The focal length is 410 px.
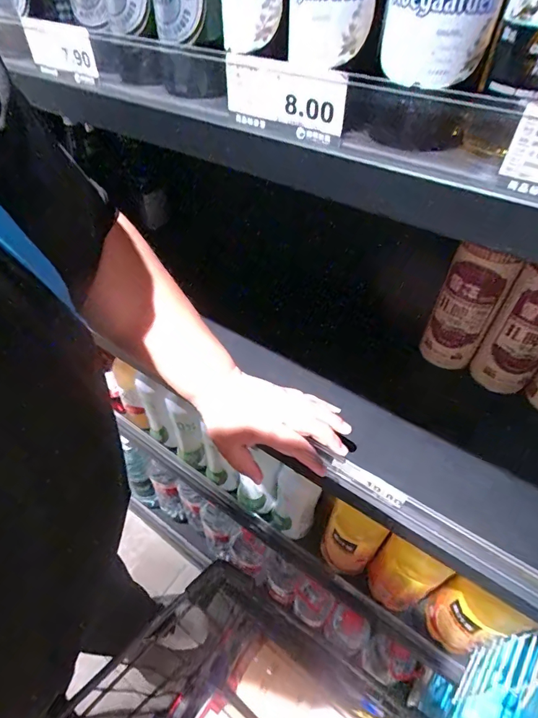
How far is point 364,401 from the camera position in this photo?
594 millimetres

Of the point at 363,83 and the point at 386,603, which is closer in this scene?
the point at 363,83

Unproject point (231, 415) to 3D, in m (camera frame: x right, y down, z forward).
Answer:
(-0.041, 0.064, 0.452)

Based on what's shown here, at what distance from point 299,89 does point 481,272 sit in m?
0.362

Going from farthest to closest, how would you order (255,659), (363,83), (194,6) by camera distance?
1. (255,659)
2. (194,6)
3. (363,83)

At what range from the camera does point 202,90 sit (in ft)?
1.001

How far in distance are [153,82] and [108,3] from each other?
0.225ft

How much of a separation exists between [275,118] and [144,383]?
2.013ft

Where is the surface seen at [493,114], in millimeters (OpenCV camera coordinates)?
(113, -123, 210)

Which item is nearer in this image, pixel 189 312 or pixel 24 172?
pixel 24 172

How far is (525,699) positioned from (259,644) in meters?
0.339

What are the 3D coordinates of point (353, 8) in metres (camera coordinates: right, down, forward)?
(0.047, -0.194, 0.231)

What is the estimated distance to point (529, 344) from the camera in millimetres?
538

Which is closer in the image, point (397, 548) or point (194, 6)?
point (194, 6)

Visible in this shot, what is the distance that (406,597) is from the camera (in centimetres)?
65.3

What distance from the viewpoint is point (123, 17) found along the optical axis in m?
0.322

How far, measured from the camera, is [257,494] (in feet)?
2.576

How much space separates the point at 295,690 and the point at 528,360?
21.06 inches

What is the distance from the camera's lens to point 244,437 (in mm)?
451

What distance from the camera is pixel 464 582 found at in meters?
0.606

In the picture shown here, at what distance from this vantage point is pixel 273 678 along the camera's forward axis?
0.552 metres

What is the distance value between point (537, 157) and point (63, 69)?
1.290ft

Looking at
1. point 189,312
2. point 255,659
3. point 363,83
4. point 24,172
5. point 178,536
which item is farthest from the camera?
point 178,536
